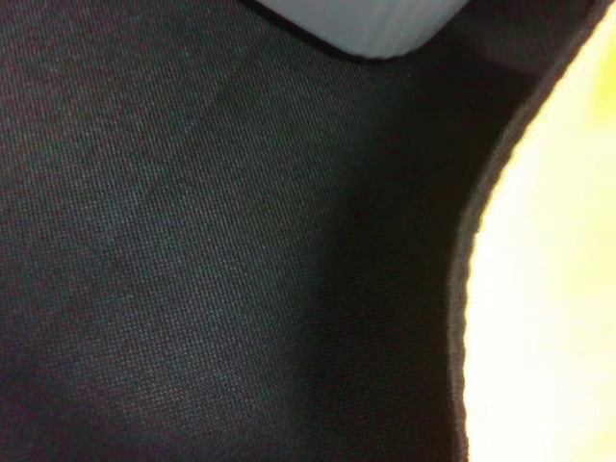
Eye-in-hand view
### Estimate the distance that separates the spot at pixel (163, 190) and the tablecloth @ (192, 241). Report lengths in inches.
1.0in

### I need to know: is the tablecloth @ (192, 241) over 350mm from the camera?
no

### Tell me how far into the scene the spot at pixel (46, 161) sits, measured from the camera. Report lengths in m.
0.235m

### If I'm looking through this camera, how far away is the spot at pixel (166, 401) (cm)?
22.3cm

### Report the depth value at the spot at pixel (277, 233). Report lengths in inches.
9.7in

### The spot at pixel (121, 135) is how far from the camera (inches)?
9.6in

